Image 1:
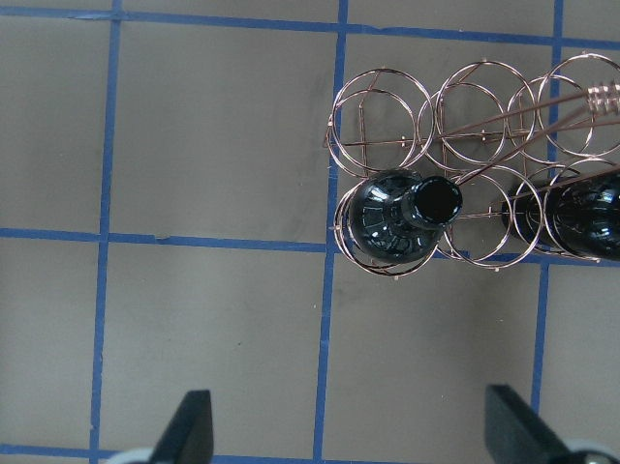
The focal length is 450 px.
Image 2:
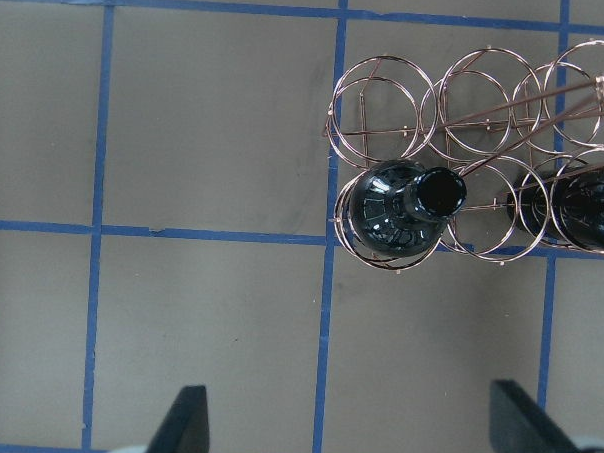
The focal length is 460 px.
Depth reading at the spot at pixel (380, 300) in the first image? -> The spot at pixel (380, 300) in the first image sits about 48.6 cm away.
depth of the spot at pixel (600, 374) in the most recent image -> It's 48.5 cm away.
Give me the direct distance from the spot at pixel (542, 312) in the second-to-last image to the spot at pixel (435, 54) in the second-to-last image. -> Estimated: 30.3 cm.
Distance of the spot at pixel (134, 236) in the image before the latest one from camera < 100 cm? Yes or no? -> Yes
